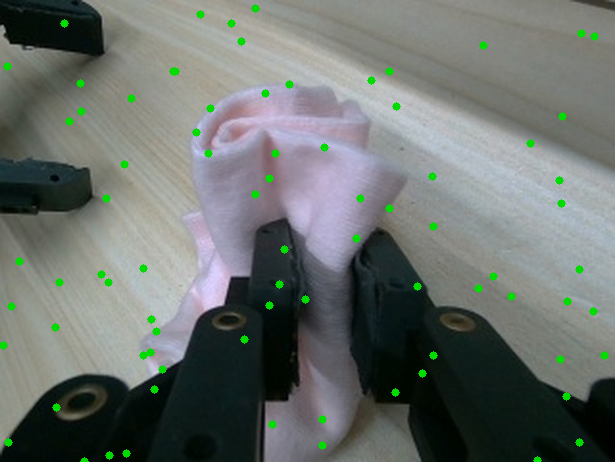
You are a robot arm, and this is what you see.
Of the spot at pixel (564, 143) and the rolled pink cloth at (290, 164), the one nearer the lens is the rolled pink cloth at (290, 164).
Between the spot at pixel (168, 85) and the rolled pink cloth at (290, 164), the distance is 11cm.
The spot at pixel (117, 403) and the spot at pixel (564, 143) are 12cm apart.
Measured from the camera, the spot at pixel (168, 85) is 17cm away.
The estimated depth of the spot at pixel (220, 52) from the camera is 17cm.
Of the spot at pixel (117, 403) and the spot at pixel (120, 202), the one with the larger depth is the spot at pixel (120, 202).
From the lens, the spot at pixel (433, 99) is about 13cm away.
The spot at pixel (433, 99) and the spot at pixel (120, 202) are 12cm apart.
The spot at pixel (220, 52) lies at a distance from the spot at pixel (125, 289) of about 10cm.
